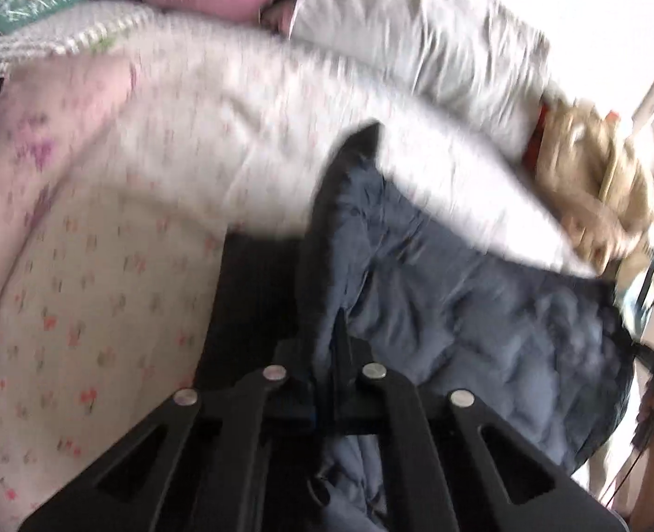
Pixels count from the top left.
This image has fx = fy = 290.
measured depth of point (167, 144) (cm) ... 25.7
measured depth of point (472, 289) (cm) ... 24.1
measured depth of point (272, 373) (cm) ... 8.1
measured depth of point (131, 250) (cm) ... 20.0
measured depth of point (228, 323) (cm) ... 17.2
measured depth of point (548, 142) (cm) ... 58.7
